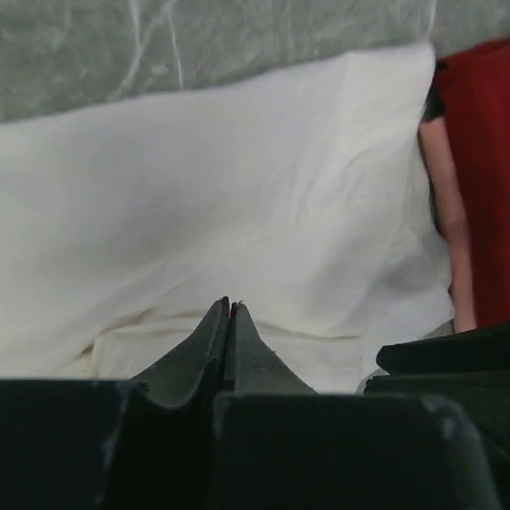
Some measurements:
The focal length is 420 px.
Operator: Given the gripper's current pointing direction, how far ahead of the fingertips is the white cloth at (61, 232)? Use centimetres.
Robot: approximately 6.0 centimetres
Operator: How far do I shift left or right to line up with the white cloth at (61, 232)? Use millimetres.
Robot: left by 86 millimetres
